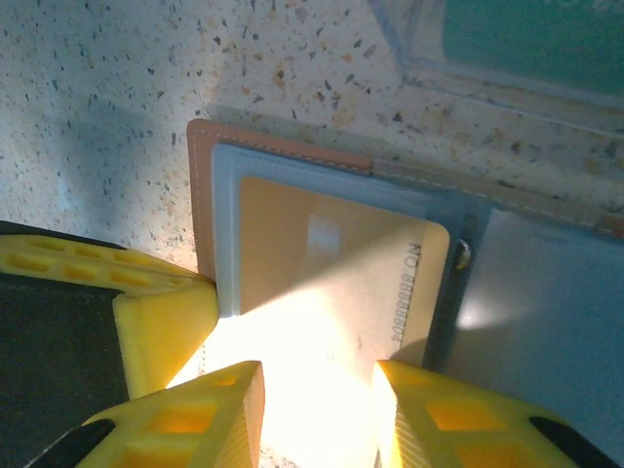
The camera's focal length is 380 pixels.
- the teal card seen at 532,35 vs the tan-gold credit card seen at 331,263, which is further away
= tan-gold credit card
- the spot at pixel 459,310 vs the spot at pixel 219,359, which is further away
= spot at pixel 219,359
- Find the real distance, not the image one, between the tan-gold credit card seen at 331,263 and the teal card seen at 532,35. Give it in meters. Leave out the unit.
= 0.062
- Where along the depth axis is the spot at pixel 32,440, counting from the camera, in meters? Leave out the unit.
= 0.089
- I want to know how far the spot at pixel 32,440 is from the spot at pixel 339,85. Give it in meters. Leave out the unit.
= 0.109
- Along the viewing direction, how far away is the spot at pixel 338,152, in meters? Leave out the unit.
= 0.092
